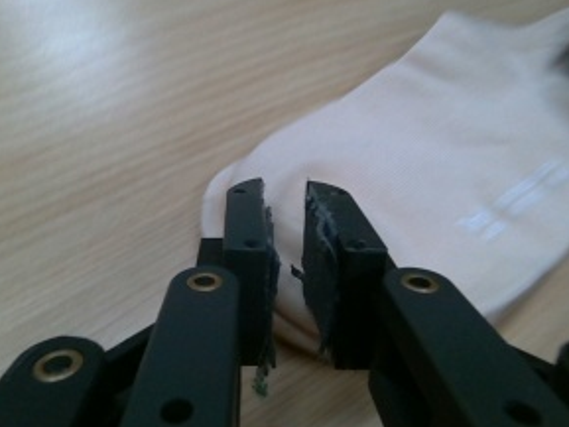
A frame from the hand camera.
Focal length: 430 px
Input: Estimate depth: the sock at (x=438, y=140). Give it in centimeters.
Output: 14.3 centimeters
Input: Between the sock at (x=438, y=140) and the point at (x=231, y=71), what's the distance? Give it in centimeters.
Output: 7.9 centimeters
Input: Could you check if the point at (x=510, y=402) is closer to the camera than 10 centimeters? Write 1 for yes and 0 for no.
Output: 1
Input: depth of the point at (x=231, y=71)
Give it in centimeters.
Output: 16.2 centimeters
Input: How far is the point at (x=304, y=16) from me, looking through this camera? Give it in centimeters.
Output: 19.2 centimeters
Input: Where along the depth axis is the point at (x=457, y=85), counting from the camera? Give it in centimeters.
Output: 16.6 centimeters
Input: How far does the camera sit from the point at (x=473, y=274)? Give it in centimeters.
Output: 11.1 centimeters
